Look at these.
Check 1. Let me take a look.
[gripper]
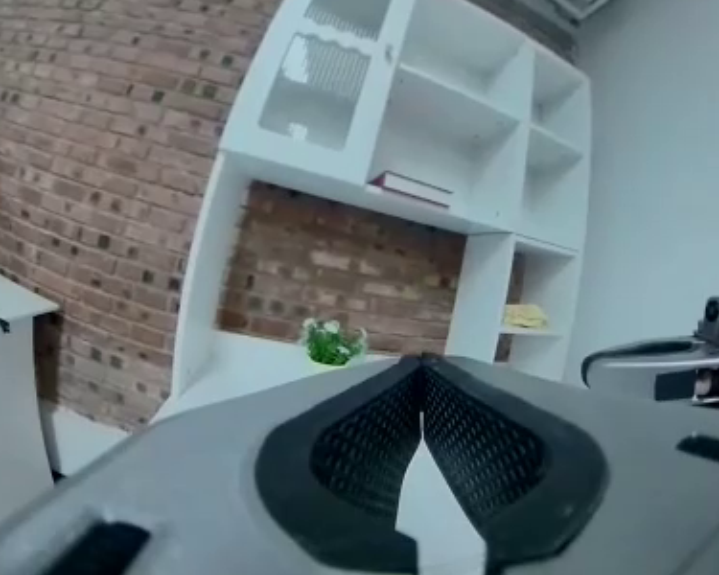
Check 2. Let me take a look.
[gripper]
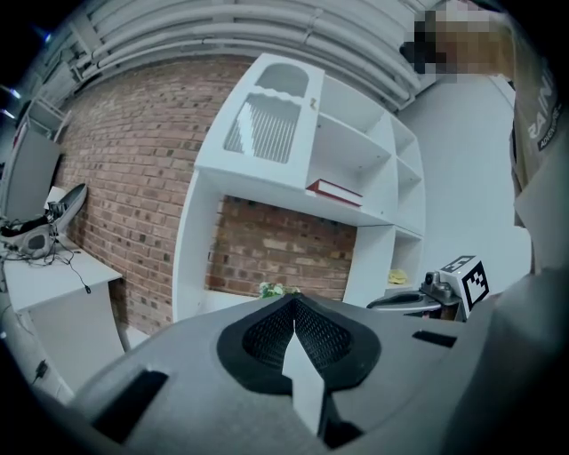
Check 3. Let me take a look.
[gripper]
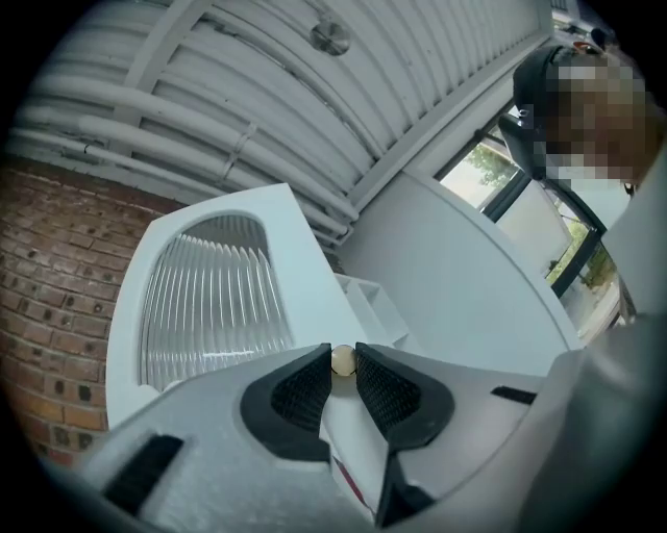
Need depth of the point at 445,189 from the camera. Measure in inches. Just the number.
40.3
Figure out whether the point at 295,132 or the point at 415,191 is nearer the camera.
point at 295,132
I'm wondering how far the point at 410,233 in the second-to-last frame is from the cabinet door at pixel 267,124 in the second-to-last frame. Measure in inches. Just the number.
28.1
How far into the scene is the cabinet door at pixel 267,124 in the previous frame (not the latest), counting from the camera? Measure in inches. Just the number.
13.2
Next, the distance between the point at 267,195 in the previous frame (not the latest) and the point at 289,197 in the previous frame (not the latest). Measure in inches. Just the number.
3.3
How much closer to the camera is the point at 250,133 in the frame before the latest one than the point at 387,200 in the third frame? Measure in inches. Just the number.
40.4
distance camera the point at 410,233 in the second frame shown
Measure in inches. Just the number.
19.3
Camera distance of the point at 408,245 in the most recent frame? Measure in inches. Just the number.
46.2
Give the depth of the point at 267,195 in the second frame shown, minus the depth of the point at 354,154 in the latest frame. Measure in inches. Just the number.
-30.0
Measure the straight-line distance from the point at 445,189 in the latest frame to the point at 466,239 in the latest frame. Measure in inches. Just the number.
17.2
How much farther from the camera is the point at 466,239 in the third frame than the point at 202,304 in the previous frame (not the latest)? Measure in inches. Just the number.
17.1
